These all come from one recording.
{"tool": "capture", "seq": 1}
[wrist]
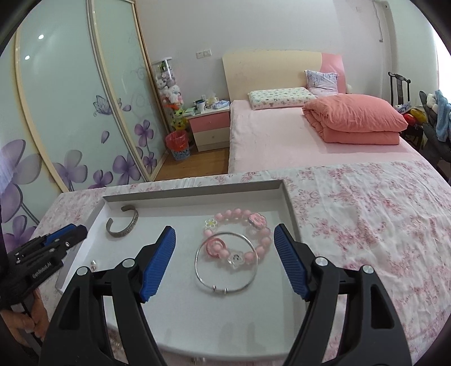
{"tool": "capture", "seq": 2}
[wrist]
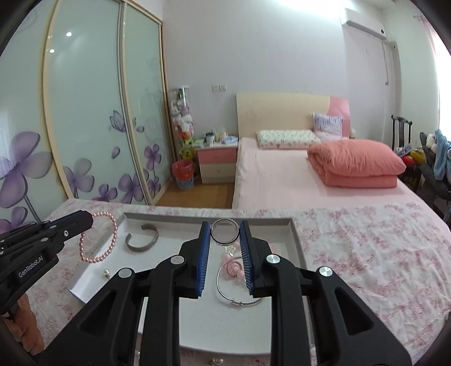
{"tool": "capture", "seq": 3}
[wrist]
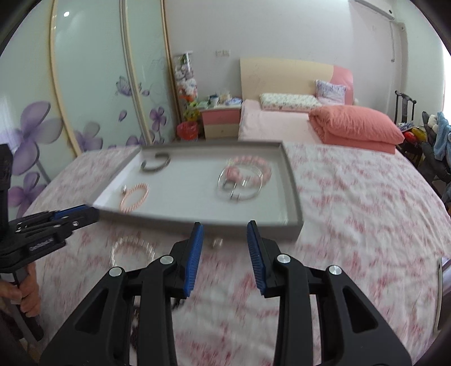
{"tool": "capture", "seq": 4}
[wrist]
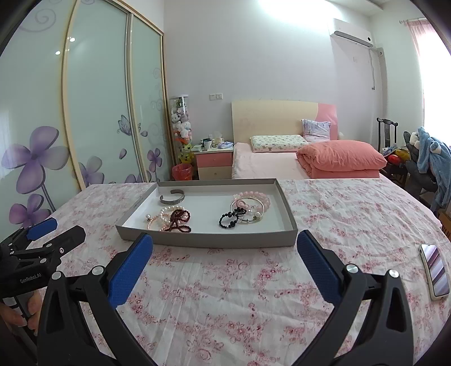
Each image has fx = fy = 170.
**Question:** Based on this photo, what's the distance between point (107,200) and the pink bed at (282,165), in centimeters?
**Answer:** About 135.4cm

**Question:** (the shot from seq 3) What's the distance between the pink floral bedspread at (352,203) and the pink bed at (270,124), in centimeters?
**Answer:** About 122.9cm

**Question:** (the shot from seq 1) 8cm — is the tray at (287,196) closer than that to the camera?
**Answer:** No

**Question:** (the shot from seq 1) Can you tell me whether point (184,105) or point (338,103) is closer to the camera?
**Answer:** Point (338,103)

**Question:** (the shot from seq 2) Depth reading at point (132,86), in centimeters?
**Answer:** About 127.7cm

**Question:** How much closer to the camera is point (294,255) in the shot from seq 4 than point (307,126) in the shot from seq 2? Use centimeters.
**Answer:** 164.5cm

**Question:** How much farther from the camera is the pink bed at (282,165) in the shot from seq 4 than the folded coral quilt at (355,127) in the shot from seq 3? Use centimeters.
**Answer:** 63.1cm

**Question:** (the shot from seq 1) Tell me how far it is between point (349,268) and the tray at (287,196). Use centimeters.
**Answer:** About 11.9cm

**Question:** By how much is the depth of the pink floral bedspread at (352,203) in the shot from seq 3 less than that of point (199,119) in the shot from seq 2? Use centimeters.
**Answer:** 187.0cm

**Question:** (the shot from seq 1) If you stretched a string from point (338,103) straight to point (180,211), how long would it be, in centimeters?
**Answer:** About 109.9cm

